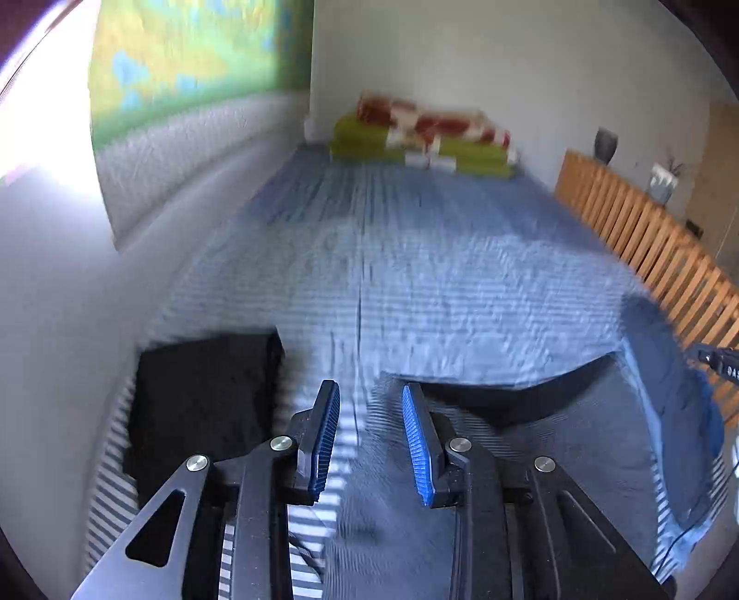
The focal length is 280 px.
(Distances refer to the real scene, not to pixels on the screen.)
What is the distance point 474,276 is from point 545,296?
0.588 feet

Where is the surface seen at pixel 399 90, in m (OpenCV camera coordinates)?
(0.169, -1.296, 1.275)

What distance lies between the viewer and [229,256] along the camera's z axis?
1.962ft

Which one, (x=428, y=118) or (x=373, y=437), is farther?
(x=428, y=118)

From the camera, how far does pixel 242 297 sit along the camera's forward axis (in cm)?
50.7

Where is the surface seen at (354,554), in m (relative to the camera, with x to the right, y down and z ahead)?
(-0.018, 0.265, 0.229)

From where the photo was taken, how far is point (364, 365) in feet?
1.386

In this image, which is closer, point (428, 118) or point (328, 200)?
point (328, 200)

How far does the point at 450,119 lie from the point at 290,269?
3.532ft

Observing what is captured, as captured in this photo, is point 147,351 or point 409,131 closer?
point 147,351

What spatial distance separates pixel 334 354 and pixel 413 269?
269 millimetres

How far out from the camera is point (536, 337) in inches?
18.67

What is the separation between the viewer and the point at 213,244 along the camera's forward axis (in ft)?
2.058

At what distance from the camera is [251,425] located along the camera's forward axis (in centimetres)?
29.2

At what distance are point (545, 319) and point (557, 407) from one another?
215 millimetres

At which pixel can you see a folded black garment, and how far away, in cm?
(203,402), 30.0 cm

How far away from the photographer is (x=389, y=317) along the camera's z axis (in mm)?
495

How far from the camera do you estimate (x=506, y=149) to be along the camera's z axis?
1103 mm
